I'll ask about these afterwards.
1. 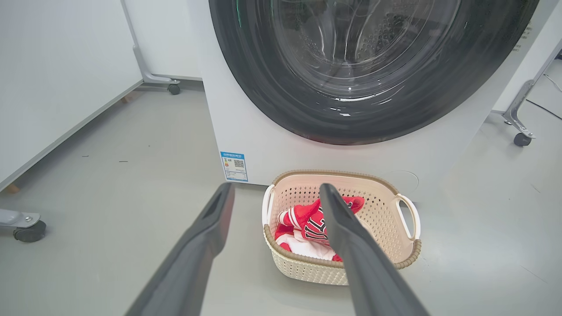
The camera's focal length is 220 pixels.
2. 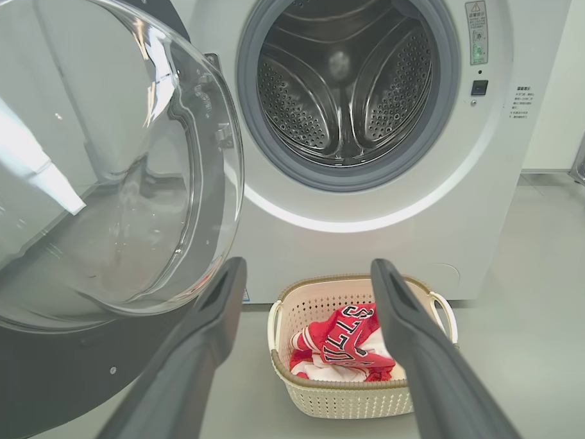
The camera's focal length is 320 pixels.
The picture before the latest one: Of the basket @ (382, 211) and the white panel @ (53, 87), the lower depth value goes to the basket.
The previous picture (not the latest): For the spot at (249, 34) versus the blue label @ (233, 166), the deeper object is the blue label @ (233, 166).
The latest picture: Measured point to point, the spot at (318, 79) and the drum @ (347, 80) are 0.070 meters apart.
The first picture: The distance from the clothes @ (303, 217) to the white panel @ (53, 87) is 0.898 meters.
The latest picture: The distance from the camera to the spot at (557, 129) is 0.960 meters.
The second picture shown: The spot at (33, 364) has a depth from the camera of 0.233 meters.
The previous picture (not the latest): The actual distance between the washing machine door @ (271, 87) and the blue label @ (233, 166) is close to 0.275 meters.
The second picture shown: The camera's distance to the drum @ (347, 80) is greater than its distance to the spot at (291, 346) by 0.217 meters.
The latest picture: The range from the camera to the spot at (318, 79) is 0.781 meters.
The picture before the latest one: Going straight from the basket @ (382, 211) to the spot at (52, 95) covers 1.048 meters.
